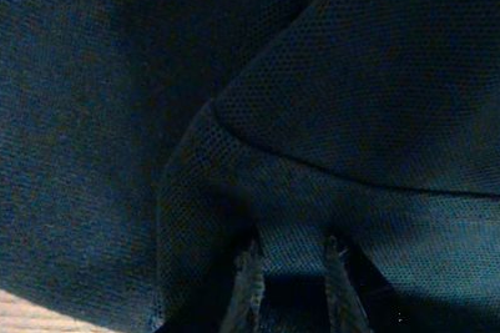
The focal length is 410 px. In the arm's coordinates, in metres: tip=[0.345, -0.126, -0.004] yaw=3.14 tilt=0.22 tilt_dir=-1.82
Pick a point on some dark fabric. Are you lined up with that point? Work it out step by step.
Dark fabric: pixel (294, 61)
Spot straight below the gripper: (288, 246)
Gap right in the picture ≈ 0.001 m
Gap up in the picture ≈ 0.045 m
Picture right, in the arm's axes = (cos(yaw), sin(yaw)) = (cos(3.14), sin(3.14)) = (-1.000, 0.002)
Picture up, in the arm's axes = (-sin(yaw), cos(yaw)) = (-0.002, -1.000)
Move = gap right * picture right + gap up * picture up = 0.001 * (-1.000, 0.002) + 0.045 * (-0.002, -1.000) = (-0.001, -0.045) m
Goal = tip + move = (0.345, -0.126) + (-0.001, -0.045) = (0.344, -0.171) m
Length of the move = sqrt((-0.001)^2 + (-0.045)^2) = 0.045 m
Lined up (within 0.02 m)? 0.045 >= 0.02, so no
